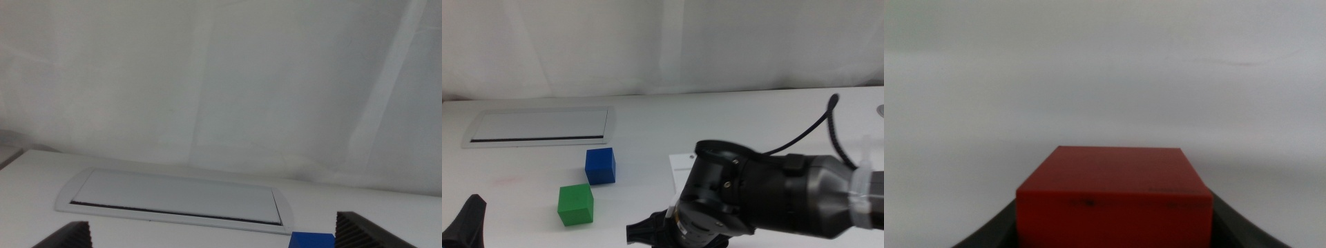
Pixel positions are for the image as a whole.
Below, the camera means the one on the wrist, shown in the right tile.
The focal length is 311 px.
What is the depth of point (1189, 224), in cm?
9.0
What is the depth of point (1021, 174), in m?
0.169
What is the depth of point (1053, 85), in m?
0.166
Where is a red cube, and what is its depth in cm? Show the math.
Location: (1115, 189)
Opposite edges: (1016, 196), (1212, 196)
Apparent size = 1212 - 1016 = 196 px
Physical size ~ 5.9 cm
Depth = focal length * physical size / apparent size = 311 * 5.9 / 196 = 9.4 cm
